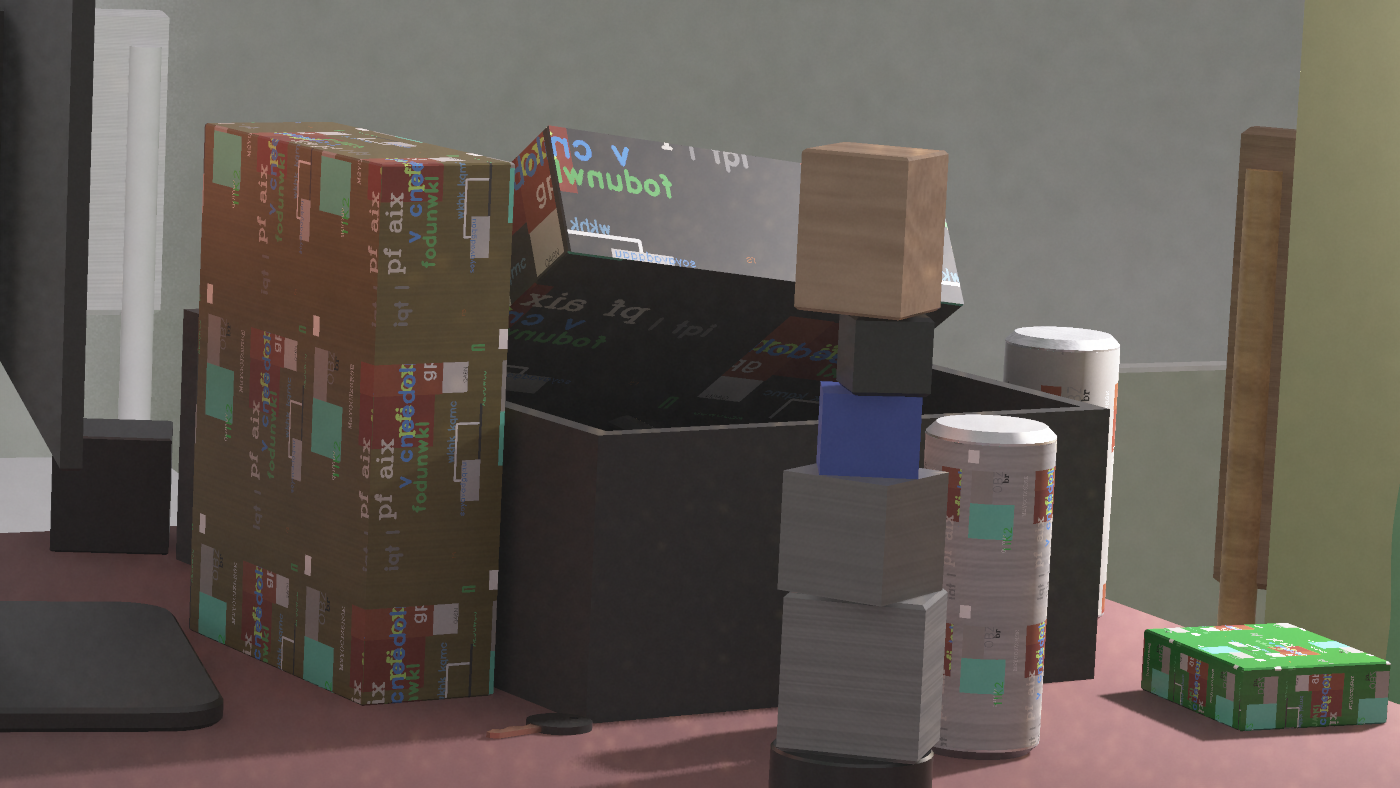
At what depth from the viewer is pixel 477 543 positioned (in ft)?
6.616

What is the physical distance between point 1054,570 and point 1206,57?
114.72 inches

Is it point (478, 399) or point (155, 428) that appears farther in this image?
point (155, 428)

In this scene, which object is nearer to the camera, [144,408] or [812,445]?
[812,445]

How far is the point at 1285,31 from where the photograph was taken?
4.988 m

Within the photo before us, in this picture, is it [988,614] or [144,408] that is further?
[144,408]

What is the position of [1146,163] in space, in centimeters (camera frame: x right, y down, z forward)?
(45.7, -23.6, 496.1)

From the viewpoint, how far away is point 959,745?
1.950 m

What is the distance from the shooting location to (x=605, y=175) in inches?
82.02

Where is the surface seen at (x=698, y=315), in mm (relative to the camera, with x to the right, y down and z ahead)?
(-1, -34, 2128)

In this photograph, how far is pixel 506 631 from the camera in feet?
6.687

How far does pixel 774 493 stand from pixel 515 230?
174 mm

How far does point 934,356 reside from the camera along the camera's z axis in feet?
16.137

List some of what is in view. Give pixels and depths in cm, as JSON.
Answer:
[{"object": "block", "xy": [868, 434], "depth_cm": 163.3}]

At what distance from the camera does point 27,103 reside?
6.127ft

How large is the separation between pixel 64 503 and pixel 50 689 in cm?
35.4

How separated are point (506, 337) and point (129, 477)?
14.05 inches

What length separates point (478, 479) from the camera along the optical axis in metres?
2.012
